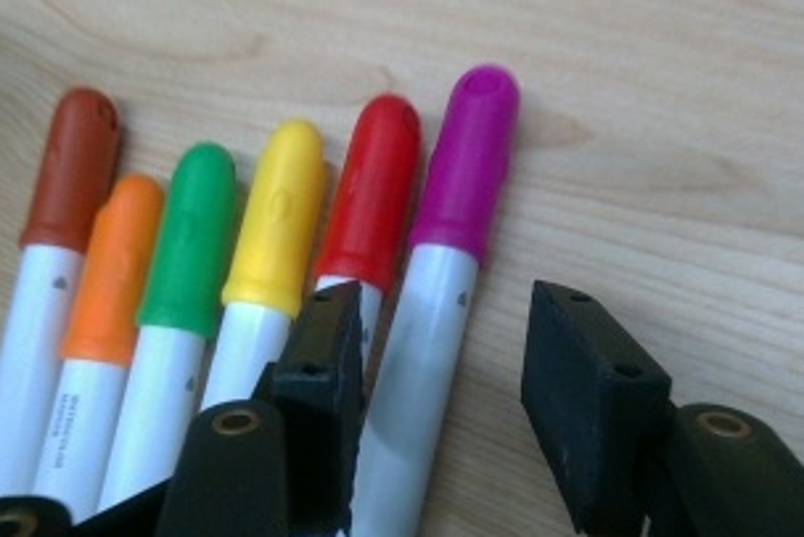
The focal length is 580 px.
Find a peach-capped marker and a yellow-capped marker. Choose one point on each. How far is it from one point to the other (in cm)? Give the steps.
Peach-capped marker: at (99, 345), depth ≈ 12.6 cm
Yellow-capped marker: at (263, 294), depth ≈ 12.3 cm
Gap in the image plane ≈ 3.9 cm
Depth gap = 12.6 − 12.3 = 0.3 cm
Total distance = √(gap in the image plane² + depth gap²) = √(3.9² + 0.3²) = 3.9 cm
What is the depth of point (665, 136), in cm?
13.2
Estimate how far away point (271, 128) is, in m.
0.153
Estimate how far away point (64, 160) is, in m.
0.143
